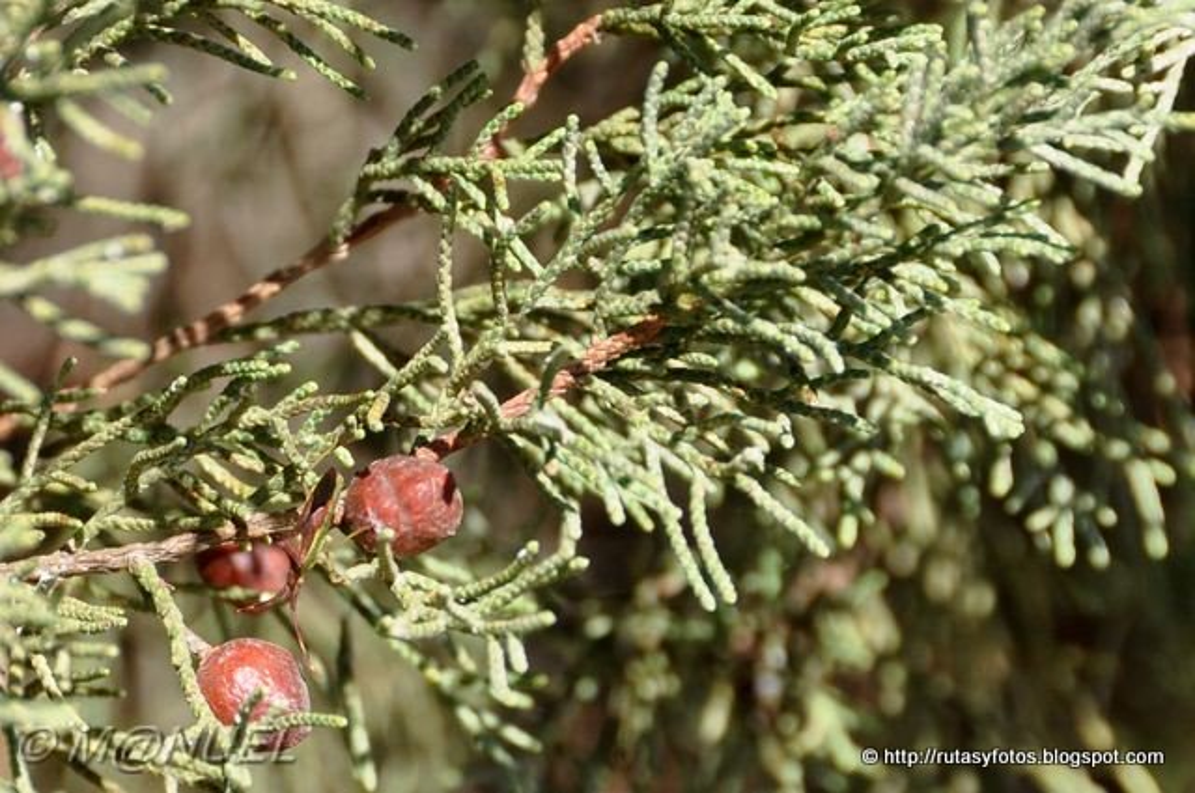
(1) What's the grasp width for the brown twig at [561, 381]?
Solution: 0.002 m
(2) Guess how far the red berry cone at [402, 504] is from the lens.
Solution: 0.172 m
